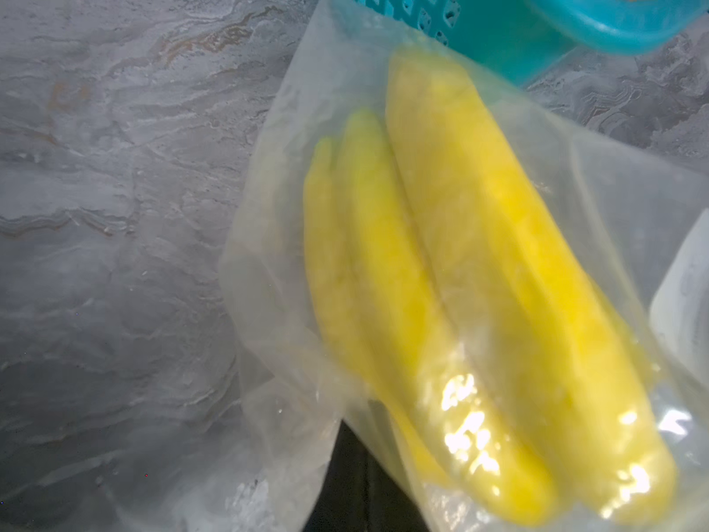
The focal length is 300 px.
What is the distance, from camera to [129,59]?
14.8cm

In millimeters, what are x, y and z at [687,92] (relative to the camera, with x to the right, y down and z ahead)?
(309, -149, 252)

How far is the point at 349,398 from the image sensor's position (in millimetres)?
93

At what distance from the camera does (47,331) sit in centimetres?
12.1

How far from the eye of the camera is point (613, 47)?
0.214 ft

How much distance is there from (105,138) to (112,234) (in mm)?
43

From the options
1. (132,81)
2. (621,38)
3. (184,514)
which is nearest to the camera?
(621,38)

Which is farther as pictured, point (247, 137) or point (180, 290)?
point (247, 137)

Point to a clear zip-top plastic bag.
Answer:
(270, 275)

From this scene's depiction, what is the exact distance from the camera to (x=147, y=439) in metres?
0.12

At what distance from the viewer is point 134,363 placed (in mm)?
124

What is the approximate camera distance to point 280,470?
12.7 centimetres

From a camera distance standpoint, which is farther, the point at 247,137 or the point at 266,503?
the point at 247,137

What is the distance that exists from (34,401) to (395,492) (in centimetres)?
13.5

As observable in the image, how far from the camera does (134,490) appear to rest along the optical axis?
0.382ft

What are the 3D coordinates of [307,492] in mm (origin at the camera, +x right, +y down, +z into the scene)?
(-19, 87, 128)

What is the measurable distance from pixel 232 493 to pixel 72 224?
0.12 meters

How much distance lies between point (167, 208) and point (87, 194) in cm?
3.1
